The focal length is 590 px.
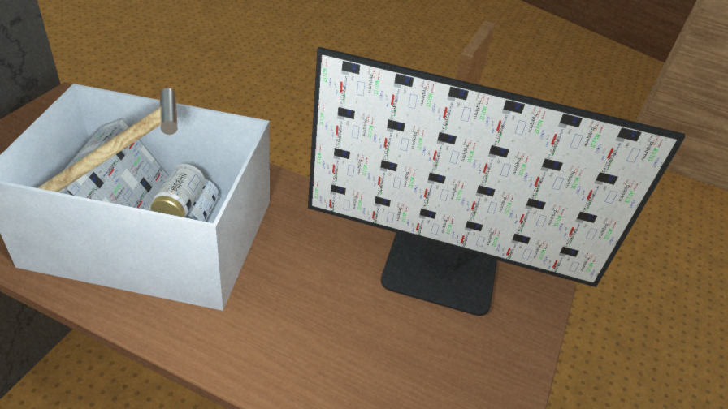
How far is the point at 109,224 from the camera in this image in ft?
3.211

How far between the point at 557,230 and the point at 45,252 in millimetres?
914

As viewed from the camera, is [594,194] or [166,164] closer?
[594,194]

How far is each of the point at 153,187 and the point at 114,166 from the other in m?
0.103

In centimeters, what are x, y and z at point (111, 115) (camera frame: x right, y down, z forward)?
(-51.4, -18.1, 120.9)

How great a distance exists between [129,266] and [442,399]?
0.590 m

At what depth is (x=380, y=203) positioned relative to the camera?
1.128 metres

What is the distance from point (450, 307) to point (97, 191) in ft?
2.276

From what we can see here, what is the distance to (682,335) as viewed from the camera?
2287 mm

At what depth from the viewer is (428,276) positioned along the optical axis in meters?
1.189

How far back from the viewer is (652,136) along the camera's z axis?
2.924 feet

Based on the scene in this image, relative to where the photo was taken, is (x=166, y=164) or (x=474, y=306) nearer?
(x=474, y=306)

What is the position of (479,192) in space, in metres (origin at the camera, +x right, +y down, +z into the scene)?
(0.204, -0.021, 1.048)

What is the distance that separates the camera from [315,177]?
1.130 m

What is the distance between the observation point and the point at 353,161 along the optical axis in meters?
1.080

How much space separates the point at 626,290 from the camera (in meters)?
2.428

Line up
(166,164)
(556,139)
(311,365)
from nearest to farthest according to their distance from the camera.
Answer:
(556,139) < (311,365) < (166,164)

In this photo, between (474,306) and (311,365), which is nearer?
(311,365)

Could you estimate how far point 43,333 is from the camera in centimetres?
189.4

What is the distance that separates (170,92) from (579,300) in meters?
1.884

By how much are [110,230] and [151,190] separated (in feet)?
0.777

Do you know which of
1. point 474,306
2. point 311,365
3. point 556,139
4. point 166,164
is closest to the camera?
point 556,139

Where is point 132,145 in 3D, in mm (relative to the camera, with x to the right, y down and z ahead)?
(-465, -118, 1191)
